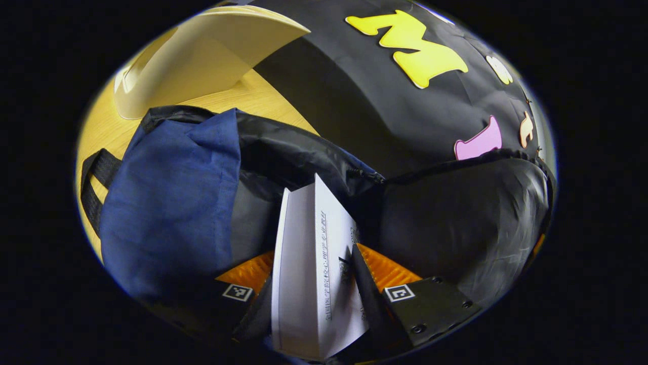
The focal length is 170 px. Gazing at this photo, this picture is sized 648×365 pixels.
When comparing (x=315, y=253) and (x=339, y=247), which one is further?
(x=339, y=247)

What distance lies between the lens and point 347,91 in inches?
13.43

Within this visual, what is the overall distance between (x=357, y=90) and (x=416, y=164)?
0.985ft

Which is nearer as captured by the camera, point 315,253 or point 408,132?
point 315,253

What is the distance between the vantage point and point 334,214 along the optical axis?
139mm

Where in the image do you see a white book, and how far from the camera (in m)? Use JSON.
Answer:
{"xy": [316, 268], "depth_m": 0.084}

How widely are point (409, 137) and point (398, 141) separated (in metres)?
0.035

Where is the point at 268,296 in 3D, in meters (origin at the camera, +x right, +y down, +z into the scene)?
(-0.032, 0.075, 0.068)

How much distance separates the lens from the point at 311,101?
0.380 m

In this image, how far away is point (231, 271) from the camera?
8.1cm

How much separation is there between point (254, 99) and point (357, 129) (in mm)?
279

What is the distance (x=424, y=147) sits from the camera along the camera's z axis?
383mm

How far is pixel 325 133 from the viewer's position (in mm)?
442

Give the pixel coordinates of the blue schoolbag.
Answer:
[172,203]

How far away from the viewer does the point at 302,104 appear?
1.275ft

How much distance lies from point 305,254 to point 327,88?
0.417 meters

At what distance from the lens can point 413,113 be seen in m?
0.333

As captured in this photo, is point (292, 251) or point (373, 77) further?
point (373, 77)

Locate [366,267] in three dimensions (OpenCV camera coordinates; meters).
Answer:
(0.032, 0.070, 0.101)
